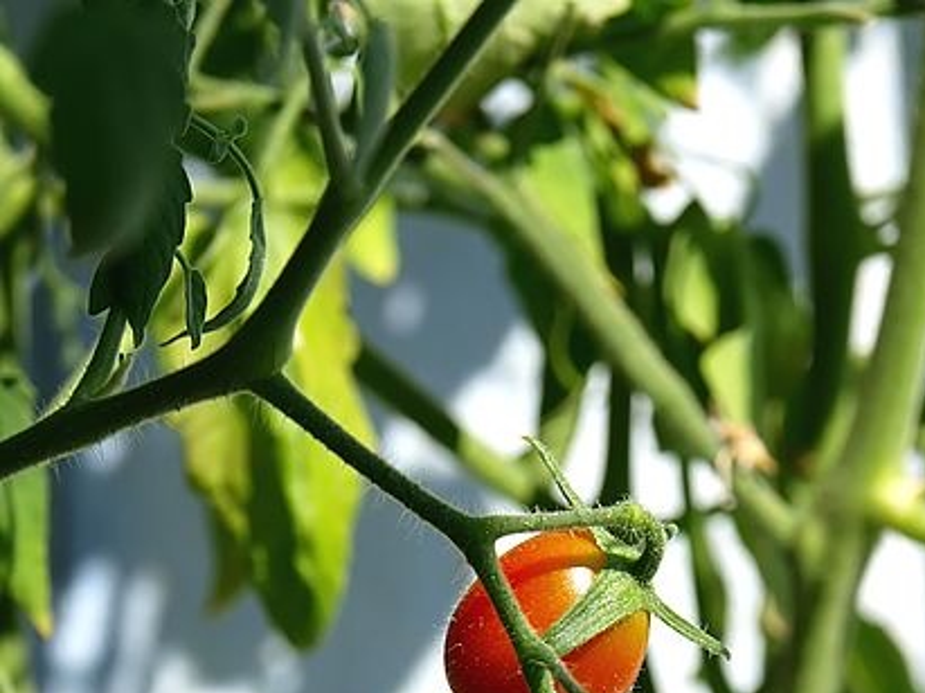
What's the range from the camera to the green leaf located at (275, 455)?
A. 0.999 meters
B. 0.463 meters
B
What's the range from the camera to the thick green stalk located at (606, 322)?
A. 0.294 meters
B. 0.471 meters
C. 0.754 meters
B
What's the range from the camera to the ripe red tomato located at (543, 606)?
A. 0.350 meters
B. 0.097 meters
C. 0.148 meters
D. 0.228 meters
A
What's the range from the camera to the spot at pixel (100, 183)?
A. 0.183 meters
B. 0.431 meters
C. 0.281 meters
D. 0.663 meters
C
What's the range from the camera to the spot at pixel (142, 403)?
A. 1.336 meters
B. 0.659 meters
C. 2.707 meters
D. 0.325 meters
D
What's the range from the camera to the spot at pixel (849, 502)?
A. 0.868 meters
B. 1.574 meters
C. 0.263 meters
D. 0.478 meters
D
